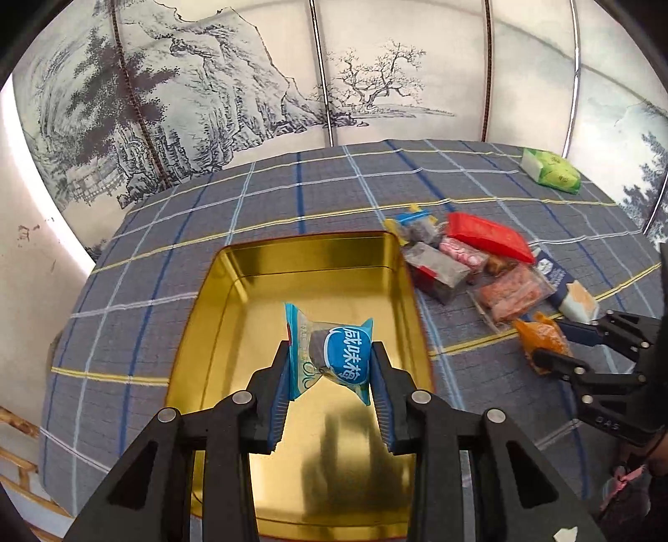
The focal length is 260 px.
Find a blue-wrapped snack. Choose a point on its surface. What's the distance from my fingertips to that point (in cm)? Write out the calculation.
Where the fingertips would meet: pixel (332, 350), depth ≈ 13.1 cm
Blue-wrapped snack: pixel (335, 350), depth ≈ 10.6 cm
Forward = object depth - fingertip depth = 10.6 - 13.1 = -2.5 cm
Right of the fingertips ≈ 0.1 cm
Down from the fingertips ≈ -0.6 cm
Distance = sqrt(forward^2 + right^2 + down^2) = sqrt((-2.5)^2 + 0.1^2 + (-0.6)^2) = 2.6 cm
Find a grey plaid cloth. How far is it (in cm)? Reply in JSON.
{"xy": [119, 343], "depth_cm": 23.3}
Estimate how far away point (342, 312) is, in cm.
23.5
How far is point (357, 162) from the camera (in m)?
0.457
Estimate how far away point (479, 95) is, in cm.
52.0
